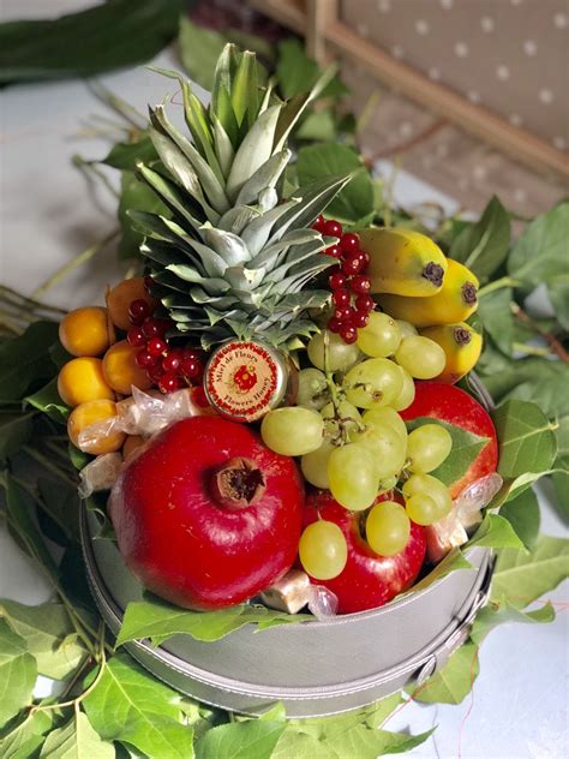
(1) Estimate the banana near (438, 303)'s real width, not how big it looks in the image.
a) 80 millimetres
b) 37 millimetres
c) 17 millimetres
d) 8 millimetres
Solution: b)
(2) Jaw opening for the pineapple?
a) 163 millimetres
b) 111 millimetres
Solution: b)
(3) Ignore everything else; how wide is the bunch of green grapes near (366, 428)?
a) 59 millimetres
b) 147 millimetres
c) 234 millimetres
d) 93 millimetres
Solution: d)
